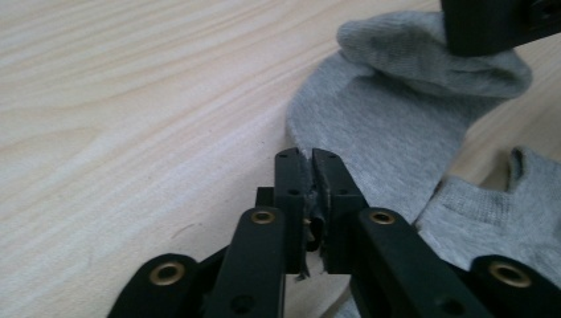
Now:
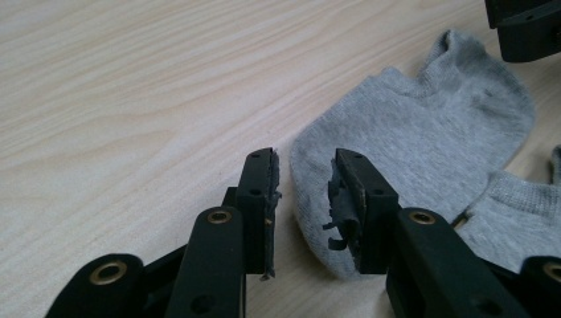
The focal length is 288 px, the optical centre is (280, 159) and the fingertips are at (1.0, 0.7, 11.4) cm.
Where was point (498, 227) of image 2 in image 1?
[446, 241]
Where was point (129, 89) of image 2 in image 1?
[53, 77]
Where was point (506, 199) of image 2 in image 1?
[458, 207]
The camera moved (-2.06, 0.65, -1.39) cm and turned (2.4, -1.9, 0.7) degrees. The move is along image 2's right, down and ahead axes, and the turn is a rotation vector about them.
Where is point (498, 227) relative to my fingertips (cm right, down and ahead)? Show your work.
Match in image 1: (446, 241)
Lens distortion: small
With the camera's turn undone = (446, 241) rotated by (-2.4, 1.9, -0.7) degrees = (462, 254)
Parallax in x = 462 − 498 = -36 px
Pixels from centre = 462 − 280 = 182 px
Depth = (focal length × move right − pixels from centre × move ahead) ÷ parallax = (288 × (-2.06) − 182 × (-1.39)) ÷ (-36) = (-593.28 − (-252.98)) ÷ (-36) = -340.3 ÷ (-36) = 9.5 cm
Right of the camera = (x − centre x) × depth ÷ focal length = (498 − 280) × 9.5 ÷ 288 = 7.2 cm
Down from the camera = (y − centre y) × depth ÷ focal length = (227 − 159) × 9.5 ÷ 288 = 2.2 cm
From the fingertips = (right, down, depth) − fingertips = (7.2, 2.2, 9.5) − (1.0, 0.7, 11.4) = (6.2, 1.5, -1.9) cm
Between the fingers? no
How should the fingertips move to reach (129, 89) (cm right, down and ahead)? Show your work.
Match in image 1: (53, 77)
Lens distortion: small
With the camera's turn undone = (53, 77) rotated by (-2.4, 1.9, -0.7) degrees = (69, 94)
Parallax in x = 69 − 129 = -60 px
Pixels from centre = 69 − 280 = -211 px
Depth = (focal length × move right − pixels from centre × move ahead) ÷ parallax = (288 × (-2.06) − (-211) × (-1.39)) ÷ (-60) = (-593.28 − 293.29) ÷ (-60) = -886.57 ÷ (-60) = 14.8 cm
Right of the camera = (x − centre x) × depth ÷ focal length = (129 − 280) × 14.8 ÷ 288 = -7.8 cm
Down from the camera = (y − centre y) × depth ÷ focal length = (89 − 159) × 14.8 ÷ 288 = -3.6 cm
From the fingertips = (right, down, depth) − fingertips = (-7.8, -3.6, 14.8) − (1.0, 0.7, 11.4) = (-8.8, -4.3, 3.4) cm
Between the fingers? no
